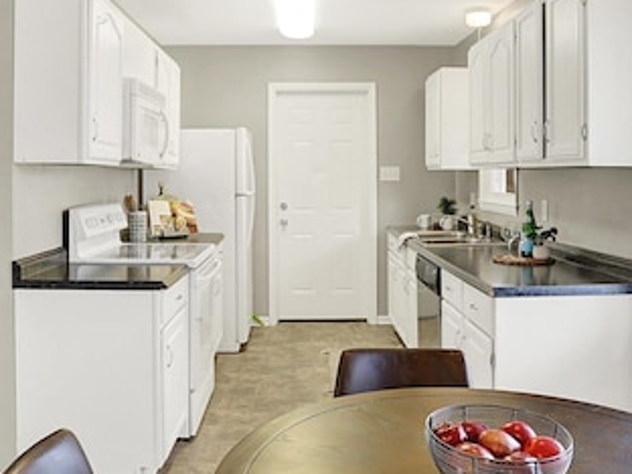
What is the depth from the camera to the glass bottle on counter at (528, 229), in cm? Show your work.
Opposite edges: (532, 204), (523, 257)
Real span across the line of sight ≈ 28.7 cm
Span in the image = sqrt((532 - 523)^2 + (257 - 204)^2) = 54 px
Focal length ≈ 650 px
Depth = focal length * real span / span in the image = 650 * 28.7 / 54 = 345.5 cm
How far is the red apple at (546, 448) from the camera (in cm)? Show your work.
Opposite edges: (523, 449), (564, 449)
Real span across the line of sight ≈ 6.7 cm
Span in the image = 564 - 523 = 41 px
Depth = focal length * real span / span in the image = 650 * 6.7 / 41 = 106.2 cm
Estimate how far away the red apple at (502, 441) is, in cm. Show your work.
Opposite edges: (484, 430), (514, 454)
Real span across the line of sight ≈ 6.4 cm
Span in the image = sqrt((514 - 484)^2 + (454 - 430)^2) = 38 px
Depth = focal length * real span / span in the image = 650 * 6.4 / 38 = 109.5 cm
